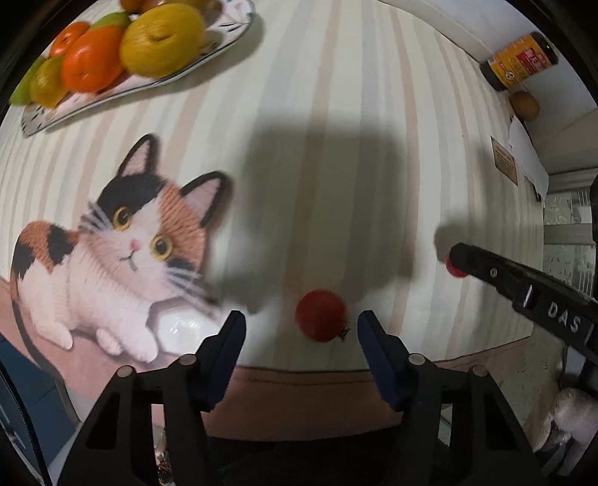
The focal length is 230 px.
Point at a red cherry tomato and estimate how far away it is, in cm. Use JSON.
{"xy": [321, 314], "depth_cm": 12.7}
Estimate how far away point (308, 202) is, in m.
0.15
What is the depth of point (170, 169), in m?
0.13
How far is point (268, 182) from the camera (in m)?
0.14
